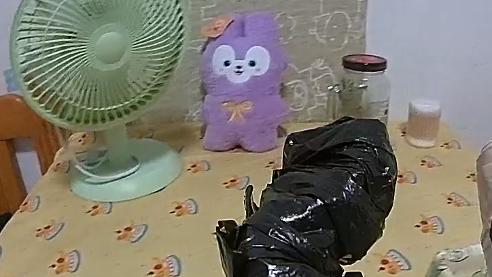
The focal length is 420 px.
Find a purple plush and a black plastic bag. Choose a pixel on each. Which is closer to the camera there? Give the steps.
Purple plush: at (244, 63), depth ≈ 63.2 cm
Black plastic bag: at (323, 211), depth ≈ 10.8 cm
Depths: 10.8 < 63.2
Closer: black plastic bag
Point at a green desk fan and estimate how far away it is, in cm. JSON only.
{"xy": [100, 26], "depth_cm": 39.7}
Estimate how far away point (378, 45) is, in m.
0.729
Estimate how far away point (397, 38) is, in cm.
72.6
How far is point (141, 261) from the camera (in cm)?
42.4
